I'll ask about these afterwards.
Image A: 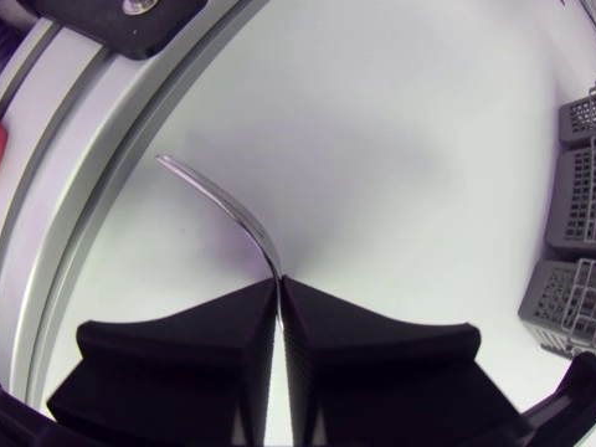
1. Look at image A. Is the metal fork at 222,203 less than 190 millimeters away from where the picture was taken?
yep
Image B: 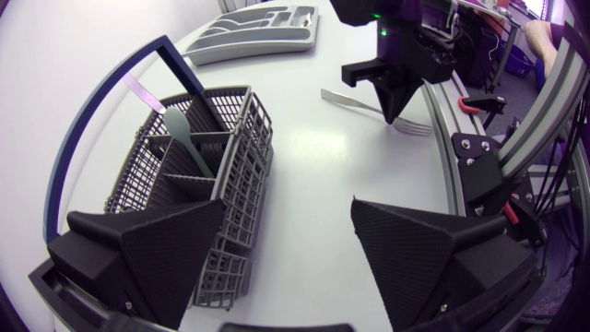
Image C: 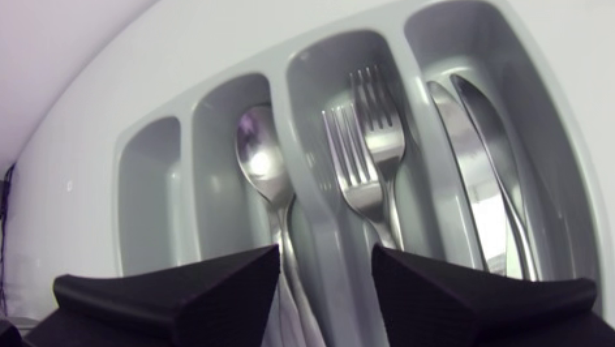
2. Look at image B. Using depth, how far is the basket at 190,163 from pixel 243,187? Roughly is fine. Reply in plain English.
approx 74 millimeters
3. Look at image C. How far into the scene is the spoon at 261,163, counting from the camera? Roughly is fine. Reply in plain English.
The spoon at 261,163 sits about 184 millimeters away.
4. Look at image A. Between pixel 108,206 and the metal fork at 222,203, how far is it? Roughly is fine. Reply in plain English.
About 53 millimeters apart.
